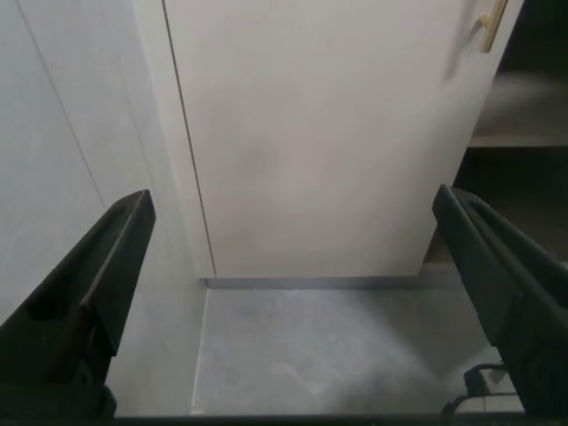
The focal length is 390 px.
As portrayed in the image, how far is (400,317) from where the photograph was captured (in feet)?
2.593

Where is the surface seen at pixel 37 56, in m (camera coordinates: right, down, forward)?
(-0.151, -0.096, 0.228)

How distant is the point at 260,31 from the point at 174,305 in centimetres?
38.9

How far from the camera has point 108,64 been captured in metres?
0.338

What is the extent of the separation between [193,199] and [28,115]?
383mm

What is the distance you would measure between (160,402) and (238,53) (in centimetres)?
44.5

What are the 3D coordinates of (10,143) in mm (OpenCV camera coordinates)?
(-152, -38, 205)

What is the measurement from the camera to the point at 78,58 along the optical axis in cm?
28.0

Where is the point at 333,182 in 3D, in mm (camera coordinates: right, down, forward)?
(73, -45, 587)

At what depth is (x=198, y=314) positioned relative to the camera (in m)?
0.724

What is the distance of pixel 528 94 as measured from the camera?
632 millimetres

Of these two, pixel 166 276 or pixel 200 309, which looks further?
pixel 200 309

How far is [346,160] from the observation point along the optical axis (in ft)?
1.836

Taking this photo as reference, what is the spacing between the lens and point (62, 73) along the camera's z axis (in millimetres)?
257

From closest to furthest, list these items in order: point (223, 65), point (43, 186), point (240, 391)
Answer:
point (43, 186), point (223, 65), point (240, 391)

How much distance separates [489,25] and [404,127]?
5.74 inches

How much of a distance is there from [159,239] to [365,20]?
1.162 ft

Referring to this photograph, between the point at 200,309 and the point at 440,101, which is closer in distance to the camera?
the point at 440,101

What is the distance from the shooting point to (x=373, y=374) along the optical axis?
70.9 centimetres

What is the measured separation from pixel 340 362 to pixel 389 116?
460 mm

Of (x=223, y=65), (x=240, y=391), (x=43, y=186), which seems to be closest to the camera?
(x=43, y=186)

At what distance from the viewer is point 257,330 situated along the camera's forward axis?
0.761m

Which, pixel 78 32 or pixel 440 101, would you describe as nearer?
pixel 78 32
